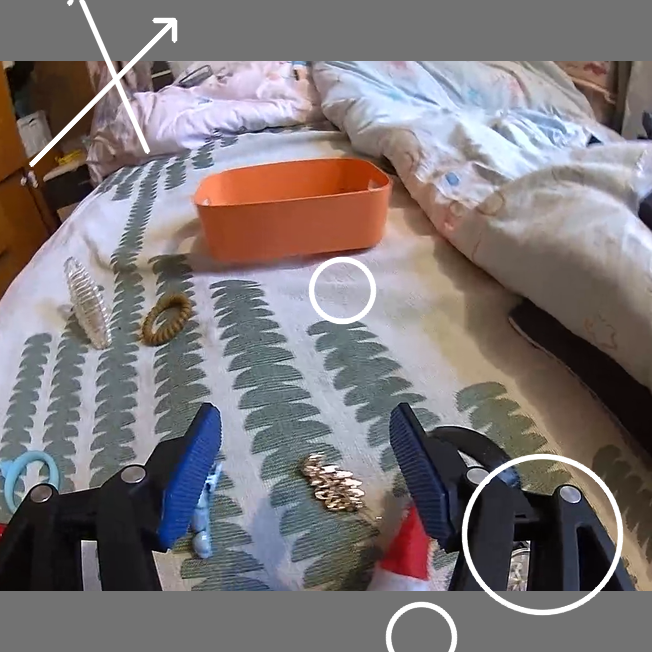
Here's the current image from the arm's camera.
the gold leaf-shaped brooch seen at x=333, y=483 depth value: 17.2 cm.
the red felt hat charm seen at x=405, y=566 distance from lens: 11.9 cm.
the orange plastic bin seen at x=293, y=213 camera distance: 29.5 cm.
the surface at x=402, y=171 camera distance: 42.4 cm.
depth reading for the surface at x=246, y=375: 22.6 cm.
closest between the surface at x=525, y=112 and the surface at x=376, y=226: The surface at x=376, y=226.
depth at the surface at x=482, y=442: 15.8 cm.
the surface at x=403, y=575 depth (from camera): 11.6 cm.
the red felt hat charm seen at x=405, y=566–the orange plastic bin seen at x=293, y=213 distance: 28.0 cm.
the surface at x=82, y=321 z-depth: 28.4 cm.
